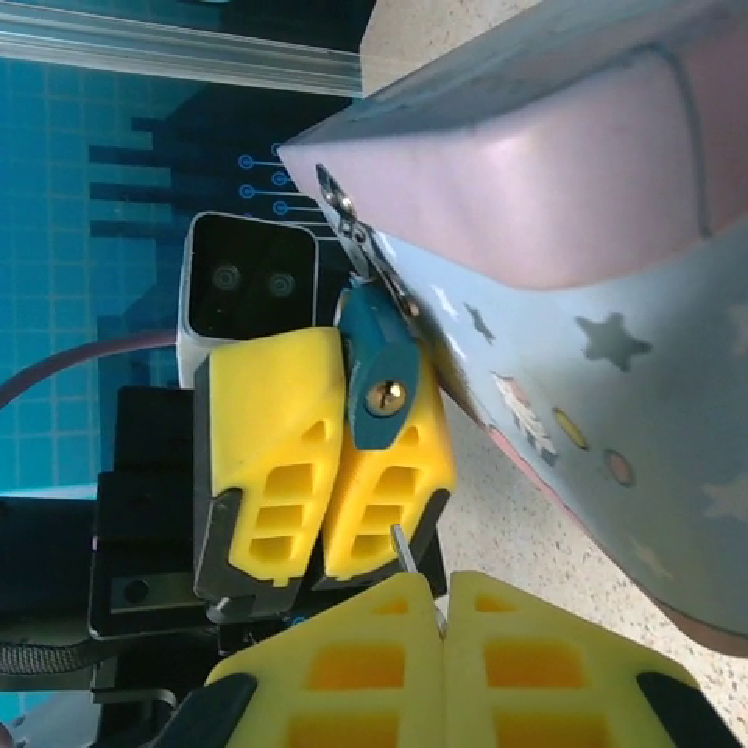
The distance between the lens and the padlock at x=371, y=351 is 4 in.
